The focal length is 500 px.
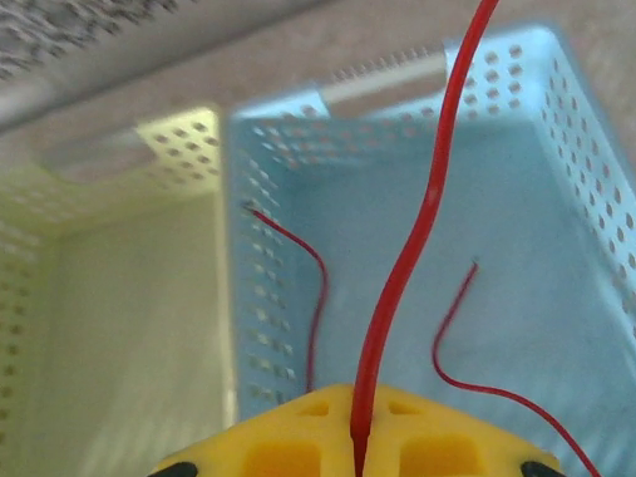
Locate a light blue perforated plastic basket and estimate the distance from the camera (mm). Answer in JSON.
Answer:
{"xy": [612, 232], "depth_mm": 251}

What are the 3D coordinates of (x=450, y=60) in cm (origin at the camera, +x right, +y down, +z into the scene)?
(8.1, -10.8, 29.2)

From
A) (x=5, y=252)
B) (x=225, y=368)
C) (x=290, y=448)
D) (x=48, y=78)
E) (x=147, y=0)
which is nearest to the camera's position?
(x=290, y=448)

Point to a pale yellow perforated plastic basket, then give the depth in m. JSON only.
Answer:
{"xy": [23, 294], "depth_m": 0.389}

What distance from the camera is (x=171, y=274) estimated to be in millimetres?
378

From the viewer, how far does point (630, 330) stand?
257 mm

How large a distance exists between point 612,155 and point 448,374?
0.151 meters

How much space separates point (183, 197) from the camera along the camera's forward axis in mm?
400

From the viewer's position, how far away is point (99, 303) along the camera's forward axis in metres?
0.388

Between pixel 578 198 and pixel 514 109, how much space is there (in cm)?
8.0

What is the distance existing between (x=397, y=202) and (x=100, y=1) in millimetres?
325

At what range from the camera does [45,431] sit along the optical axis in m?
0.358

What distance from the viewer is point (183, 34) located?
0.483 meters

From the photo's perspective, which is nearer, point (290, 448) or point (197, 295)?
point (290, 448)

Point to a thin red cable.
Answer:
[429, 206]

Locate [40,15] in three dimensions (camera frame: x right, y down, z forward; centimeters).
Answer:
(-24.5, -19.7, 44.2)

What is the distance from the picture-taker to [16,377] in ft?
1.207

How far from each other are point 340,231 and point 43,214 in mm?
241

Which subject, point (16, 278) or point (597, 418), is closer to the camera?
point (597, 418)

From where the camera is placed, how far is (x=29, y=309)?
0.392 m
